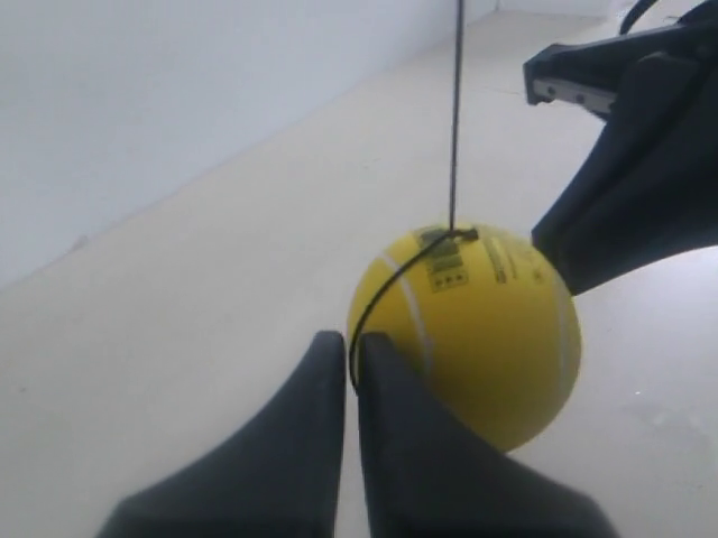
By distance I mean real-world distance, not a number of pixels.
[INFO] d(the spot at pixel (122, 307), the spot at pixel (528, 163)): 48 cm
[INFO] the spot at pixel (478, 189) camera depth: 63 cm
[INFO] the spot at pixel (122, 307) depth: 52 cm
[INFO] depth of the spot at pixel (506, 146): 71 cm
